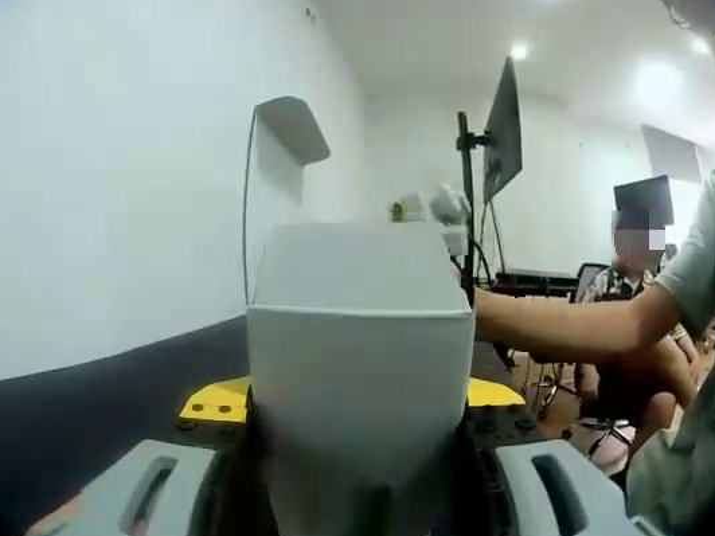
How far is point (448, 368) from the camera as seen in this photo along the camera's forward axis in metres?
0.08

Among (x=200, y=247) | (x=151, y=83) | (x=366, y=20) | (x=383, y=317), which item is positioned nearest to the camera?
(x=383, y=317)

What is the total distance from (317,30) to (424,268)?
6.183 ft

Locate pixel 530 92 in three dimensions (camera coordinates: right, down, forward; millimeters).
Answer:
(1729, -1702, 2009)

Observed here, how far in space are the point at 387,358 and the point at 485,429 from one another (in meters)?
0.04

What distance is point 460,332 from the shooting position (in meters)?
0.08

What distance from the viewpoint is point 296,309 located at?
78 mm

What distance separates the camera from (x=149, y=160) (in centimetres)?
46.2

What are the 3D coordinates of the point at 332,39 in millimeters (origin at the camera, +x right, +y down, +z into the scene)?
(-162, -1594, 1507)

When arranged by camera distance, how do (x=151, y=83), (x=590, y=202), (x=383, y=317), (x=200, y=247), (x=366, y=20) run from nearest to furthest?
(x=383, y=317)
(x=151, y=83)
(x=200, y=247)
(x=366, y=20)
(x=590, y=202)

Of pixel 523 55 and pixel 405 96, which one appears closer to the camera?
pixel 523 55

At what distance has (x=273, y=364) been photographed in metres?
0.08

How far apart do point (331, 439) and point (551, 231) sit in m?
2.78

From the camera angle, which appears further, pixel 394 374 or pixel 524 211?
pixel 524 211

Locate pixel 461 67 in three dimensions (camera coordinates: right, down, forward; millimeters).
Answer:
(914, -1700, 1868)

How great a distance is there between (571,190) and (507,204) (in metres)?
0.75

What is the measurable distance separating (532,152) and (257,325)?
2.87 meters

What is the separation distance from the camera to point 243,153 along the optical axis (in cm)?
80.5

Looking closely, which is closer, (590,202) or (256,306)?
(256,306)

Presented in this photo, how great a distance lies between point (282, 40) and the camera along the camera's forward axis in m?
0.93

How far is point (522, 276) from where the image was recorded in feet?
2.32

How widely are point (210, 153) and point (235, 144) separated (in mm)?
128

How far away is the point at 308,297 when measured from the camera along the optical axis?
0.08 m
